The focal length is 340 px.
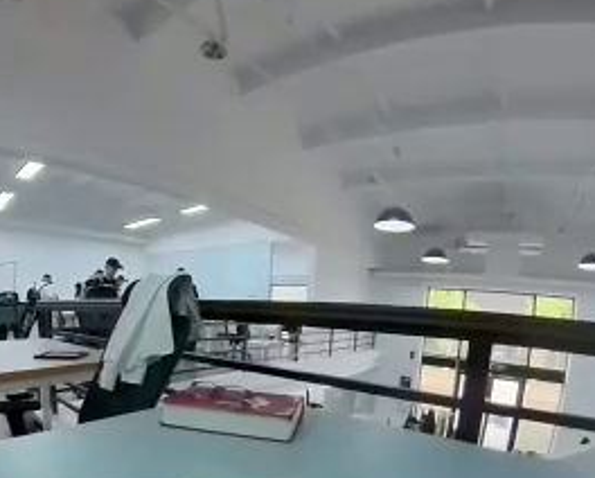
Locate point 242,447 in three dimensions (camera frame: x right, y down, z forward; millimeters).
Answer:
(-95, 344, 492)

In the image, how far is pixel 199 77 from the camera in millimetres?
3786

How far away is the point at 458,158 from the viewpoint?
518.9 centimetres

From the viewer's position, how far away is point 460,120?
14.035 ft

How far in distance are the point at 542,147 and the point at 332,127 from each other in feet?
9.653

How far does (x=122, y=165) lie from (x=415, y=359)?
20.758 feet

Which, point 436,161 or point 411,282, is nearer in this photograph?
point 436,161

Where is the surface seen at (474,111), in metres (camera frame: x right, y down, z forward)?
(2.172, -1.700, 4.214)

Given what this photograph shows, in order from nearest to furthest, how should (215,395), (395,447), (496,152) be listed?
(395,447) < (215,395) < (496,152)

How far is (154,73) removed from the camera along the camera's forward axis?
3.329 metres

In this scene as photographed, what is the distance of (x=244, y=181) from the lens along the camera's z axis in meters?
4.334

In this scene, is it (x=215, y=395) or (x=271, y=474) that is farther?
(x=215, y=395)

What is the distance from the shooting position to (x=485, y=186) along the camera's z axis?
553.5 centimetres

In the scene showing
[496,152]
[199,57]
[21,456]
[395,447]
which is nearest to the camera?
[21,456]

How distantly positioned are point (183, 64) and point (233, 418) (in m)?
3.926

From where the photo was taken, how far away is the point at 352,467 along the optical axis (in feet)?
1.427

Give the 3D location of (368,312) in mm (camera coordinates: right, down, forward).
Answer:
(195, 193, 911)

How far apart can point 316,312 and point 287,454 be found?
1.771 feet

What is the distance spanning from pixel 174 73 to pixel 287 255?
10.869ft

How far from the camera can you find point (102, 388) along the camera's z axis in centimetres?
98.9

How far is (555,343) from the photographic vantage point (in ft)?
2.158

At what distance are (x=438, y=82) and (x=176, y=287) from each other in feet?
13.417

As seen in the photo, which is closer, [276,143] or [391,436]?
[391,436]
